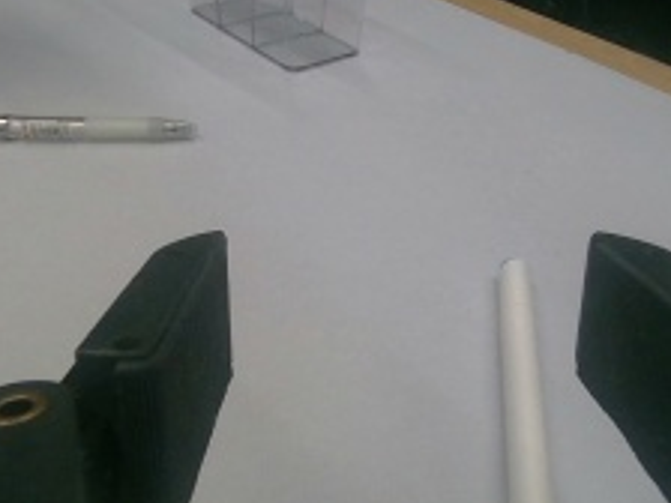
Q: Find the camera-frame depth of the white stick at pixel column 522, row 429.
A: The white stick at pixel column 522, row 429 sits 20.4 centimetres from the camera.
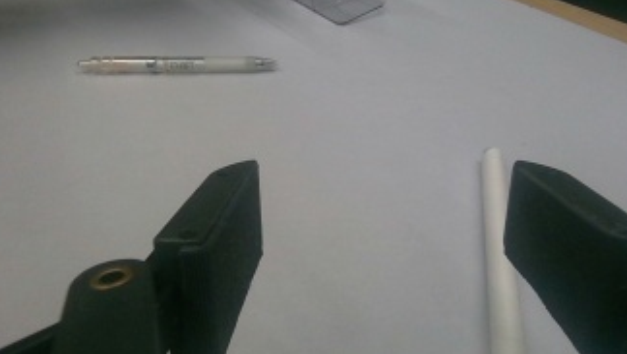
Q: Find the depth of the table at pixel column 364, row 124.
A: The table at pixel column 364, row 124 sits 27.6 centimetres from the camera.
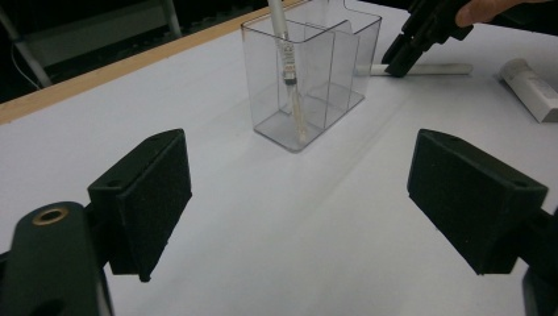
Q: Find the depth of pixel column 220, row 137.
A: Pixel column 220, row 137 sits 28.3 centimetres from the camera.
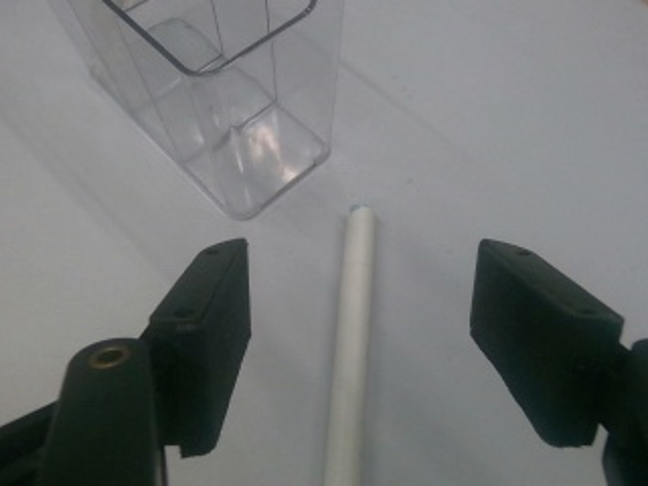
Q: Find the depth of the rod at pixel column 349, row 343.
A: The rod at pixel column 349, row 343 sits 16.9 centimetres from the camera.
